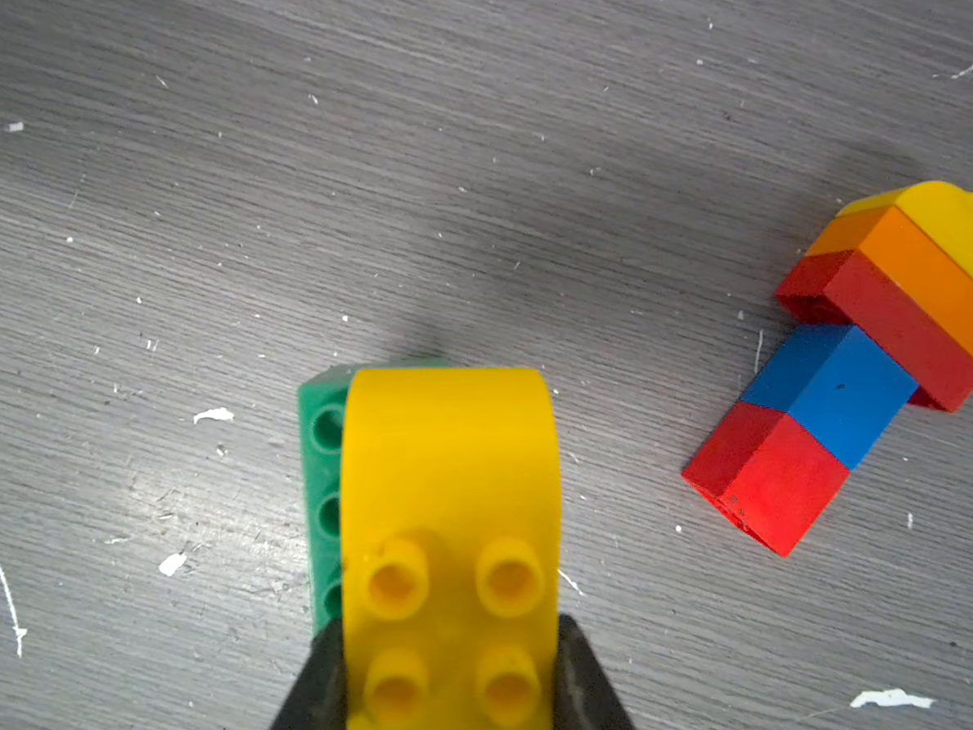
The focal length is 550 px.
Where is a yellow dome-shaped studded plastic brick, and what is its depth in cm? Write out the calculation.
Pixel: (449, 435)
Endpoints: (343, 564), (558, 561)
Size in the image = sqrt((558 - 343)**2 + (564 - 561)**2) = 215 px
Physical size ~ 3.1 cm
Depth = focal length * physical size / size in the image = 550 * 3.1 / 215 = 7.9 cm
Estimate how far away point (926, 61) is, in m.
0.222
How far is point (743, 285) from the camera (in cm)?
22.3
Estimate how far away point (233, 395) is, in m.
0.224
